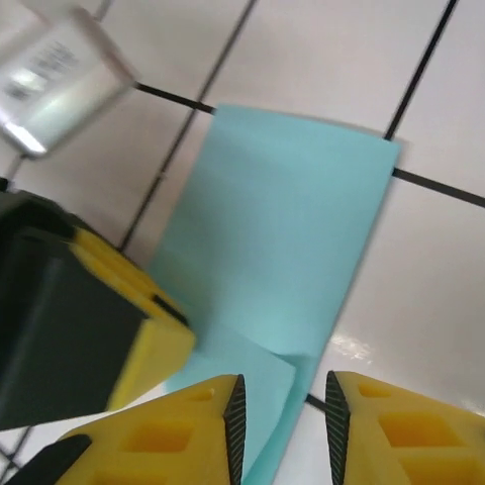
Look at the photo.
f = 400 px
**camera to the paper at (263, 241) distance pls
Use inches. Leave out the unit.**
7

